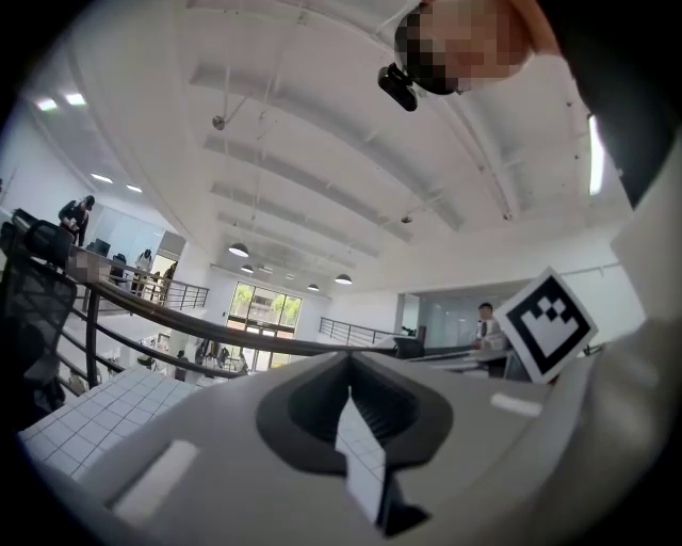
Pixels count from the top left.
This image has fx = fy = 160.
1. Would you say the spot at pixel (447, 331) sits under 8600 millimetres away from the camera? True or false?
true
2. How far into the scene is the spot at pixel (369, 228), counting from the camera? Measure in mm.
about 4470 millimetres
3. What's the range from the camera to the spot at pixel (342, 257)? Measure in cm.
about 619.7 centimetres
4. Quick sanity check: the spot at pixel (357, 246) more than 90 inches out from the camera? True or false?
true
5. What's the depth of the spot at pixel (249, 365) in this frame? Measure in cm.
about 523.3 centimetres
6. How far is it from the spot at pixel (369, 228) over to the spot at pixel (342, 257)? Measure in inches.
about 79.1 inches
